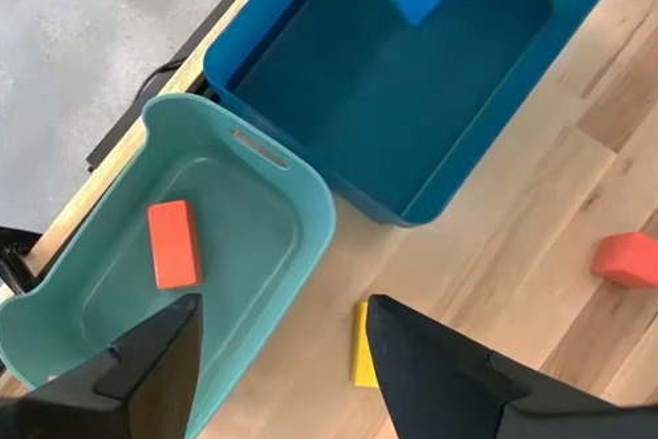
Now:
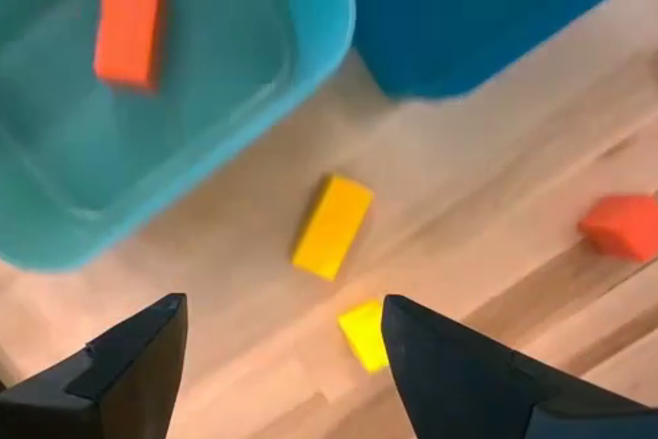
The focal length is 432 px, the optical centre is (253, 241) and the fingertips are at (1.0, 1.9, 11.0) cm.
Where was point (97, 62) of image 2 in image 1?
[158, 280]
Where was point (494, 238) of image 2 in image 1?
[520, 304]
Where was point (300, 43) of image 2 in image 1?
[301, 214]
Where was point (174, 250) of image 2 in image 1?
[254, 404]
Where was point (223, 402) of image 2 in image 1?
out of view
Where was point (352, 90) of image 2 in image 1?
[354, 229]
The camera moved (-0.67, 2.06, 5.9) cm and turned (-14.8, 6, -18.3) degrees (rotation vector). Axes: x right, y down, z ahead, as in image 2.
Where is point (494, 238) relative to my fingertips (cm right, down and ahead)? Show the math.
Same point in image 1: (520, 304)
Lens distortion: small
Corrected for the turn = (520, 304) rotated by (14.8, -6, 18.3) degrees = (443, 261)
Shift in x = 443 - 494 = -51 px
Pixels from centre = 443 - 253 = 190 px
Depth = (focal length * move right - pixels from centre * move ahead) / shift = (432 * (-0.67) - 190 * 5.9) / (-51) = (-289.44 - 1121) / (-51) = -1410.44 / (-51) = 27.7 cm
Right of the camera = (x - centre x) * depth / focal length = (494 - 253) * 27.7 / 432 = 15.5 cm
Down from the camera = (y - centre y) * depth / focal length = (238 - 241) * 27.7 / 432 = -0.2 cm
Offset = (right, down, depth) - fingertips = (15.5, -0.2, 27.7) - (1.0, 1.9, 11.0) = (14.5, -2.1, 16.7) cm
Between the fingers? no
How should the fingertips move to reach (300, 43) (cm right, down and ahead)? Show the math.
Same point in image 1: (301, 214)
Lens distortion: small
Corrected for the turn = (301, 214) rotated by (14.8, -6, 18.3) degrees = (282, 110)
Shift in y = 110 - 43 = 67 px
Pixels from centre = 110 - 241 = -131 px
Depth = (focal length * move down - pixels from centre * move ahead) / shift = (432 * 2.06 - (-131) * 5.9) / 67 = (889.92 - (-772.9)) / 67 = 1662.82 / 67 = 24.8 cm
Right of the camera = (x - centre x) * depth / focal length = (300 - 253) * 24.8 / 432 = 2.7 cm
Down from the camera = (y - centre y) * depth / focal length = (43 - 241) * 24.8 / 432 = -11.4 cm
Offset = (right, down, depth) - fingertips = (2.7, -11.4, 24.8) - (1.0, 1.9, 11.0) = (1.7, -13.3, 13.8) cm
Between the fingers? no
